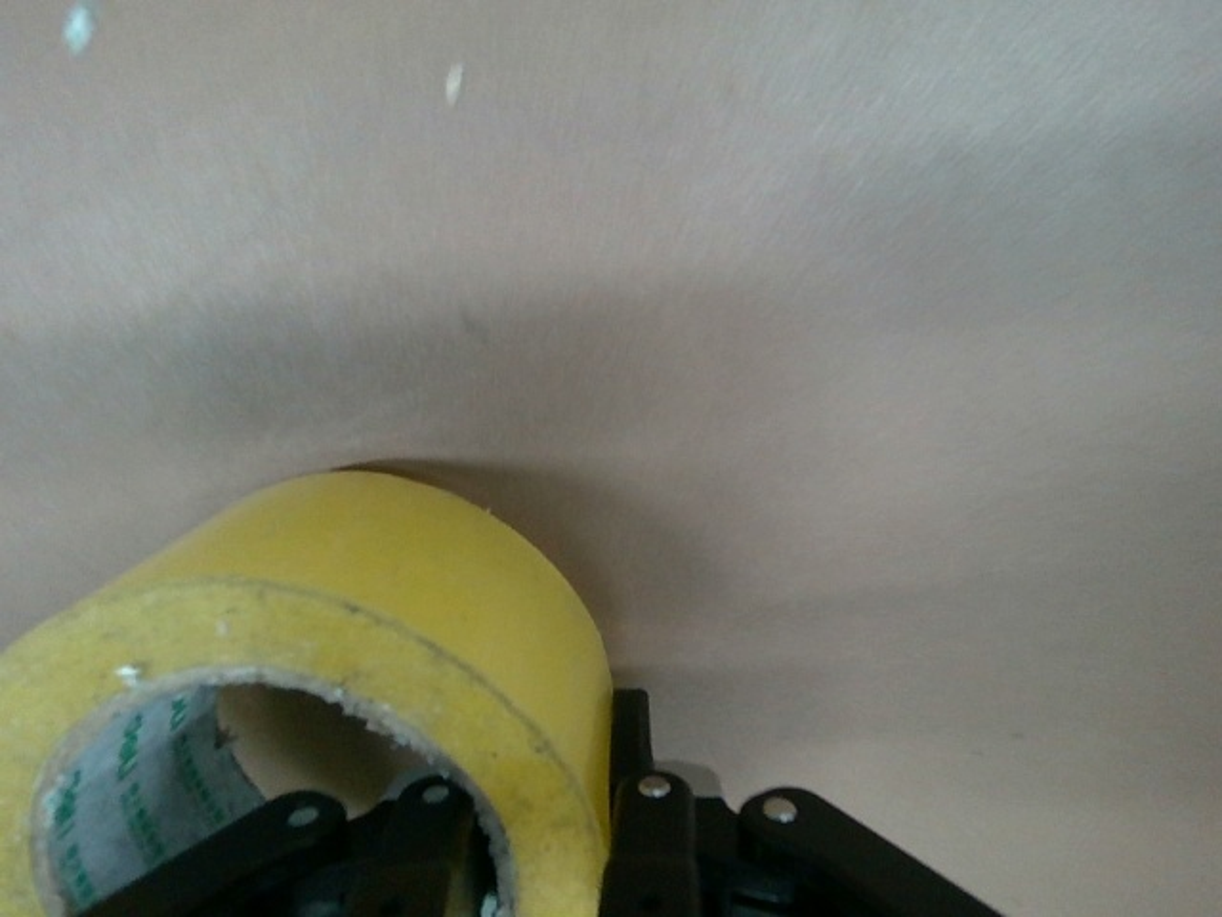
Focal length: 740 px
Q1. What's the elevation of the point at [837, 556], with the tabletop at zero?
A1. Its height is 0.0 centimetres.

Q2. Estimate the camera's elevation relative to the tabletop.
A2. It's 13.6 centimetres up.

